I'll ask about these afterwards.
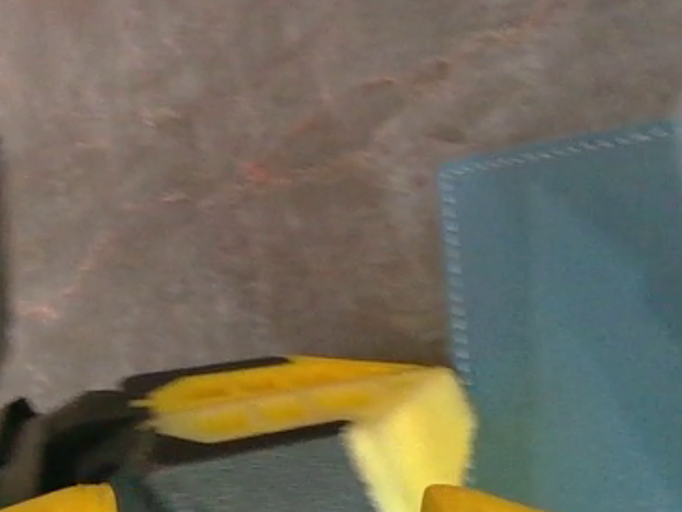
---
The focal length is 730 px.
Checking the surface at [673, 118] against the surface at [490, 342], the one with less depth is the surface at [673, 118].
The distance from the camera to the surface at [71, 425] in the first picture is 14cm.
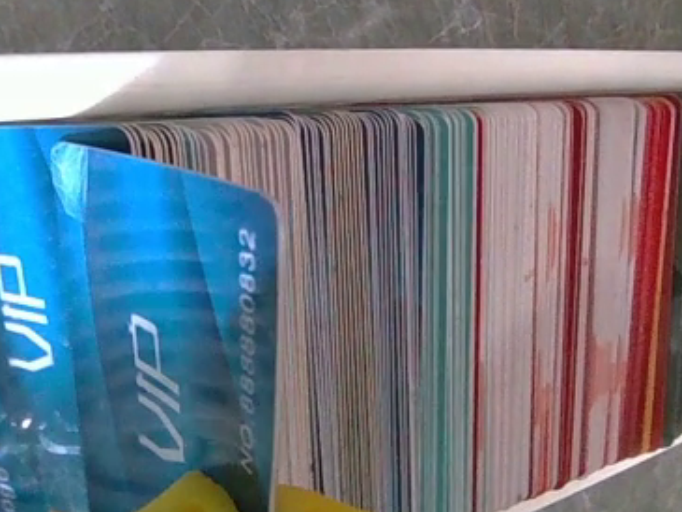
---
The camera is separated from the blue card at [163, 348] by 9cm.
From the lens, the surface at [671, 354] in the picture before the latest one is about 13cm away.
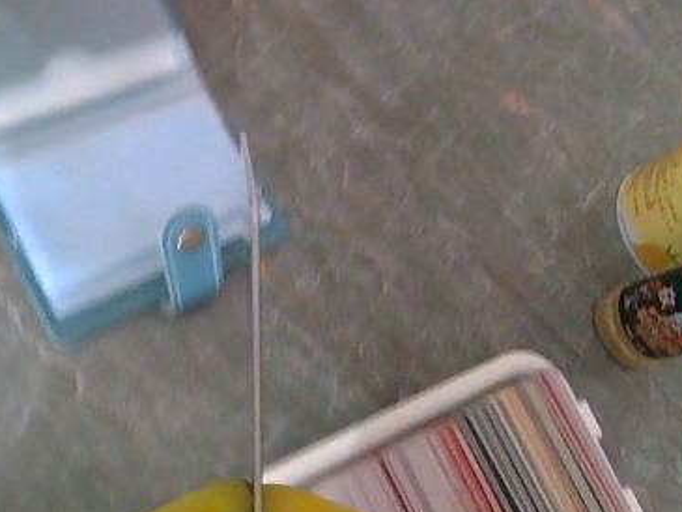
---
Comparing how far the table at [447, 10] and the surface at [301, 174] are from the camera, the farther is the table at [447, 10].
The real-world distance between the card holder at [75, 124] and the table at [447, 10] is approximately 21cm.
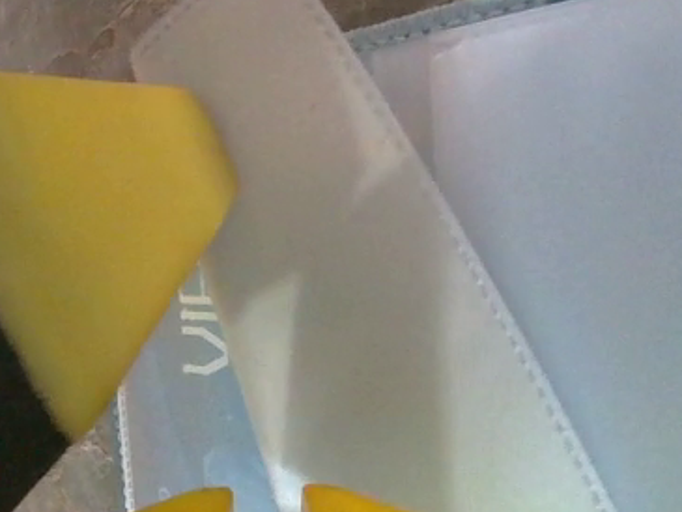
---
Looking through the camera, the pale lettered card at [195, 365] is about 13cm away.
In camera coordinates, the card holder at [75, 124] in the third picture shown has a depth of 28cm.
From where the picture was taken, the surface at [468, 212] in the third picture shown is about 35cm away.
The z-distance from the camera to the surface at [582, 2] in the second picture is 22cm.
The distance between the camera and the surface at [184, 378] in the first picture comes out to 16cm.
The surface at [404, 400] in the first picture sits 14cm from the camera.
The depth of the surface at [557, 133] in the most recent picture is 9cm.
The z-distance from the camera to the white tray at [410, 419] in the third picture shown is 26cm.
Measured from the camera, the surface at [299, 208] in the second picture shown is 11cm away.
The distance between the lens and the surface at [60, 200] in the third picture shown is 27cm.
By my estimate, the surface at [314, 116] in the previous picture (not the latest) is 33cm from the camera.
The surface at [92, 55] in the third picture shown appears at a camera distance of 29cm.
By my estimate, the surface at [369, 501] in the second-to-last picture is 23cm from the camera.
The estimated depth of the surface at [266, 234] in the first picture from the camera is 20cm.
